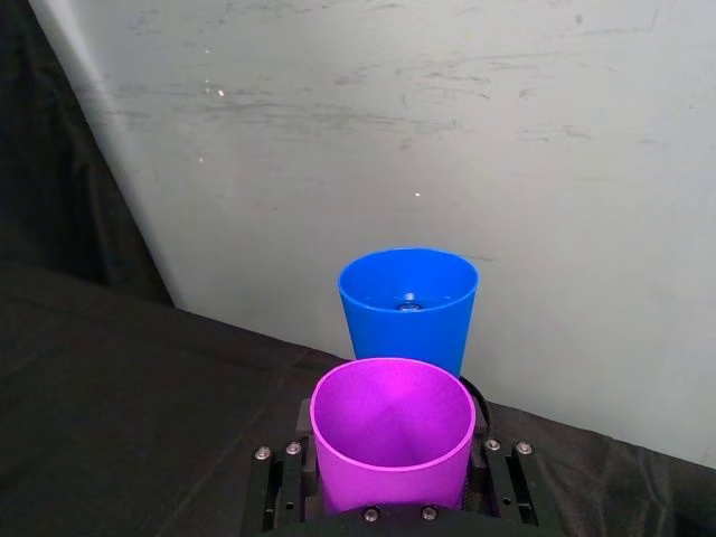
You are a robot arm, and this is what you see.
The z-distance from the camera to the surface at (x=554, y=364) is 673 millimetres.
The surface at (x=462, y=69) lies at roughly 513 millimetres from the camera.
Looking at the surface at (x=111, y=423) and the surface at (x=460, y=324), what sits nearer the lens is the surface at (x=460, y=324).
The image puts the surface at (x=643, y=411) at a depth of 646 millimetres.
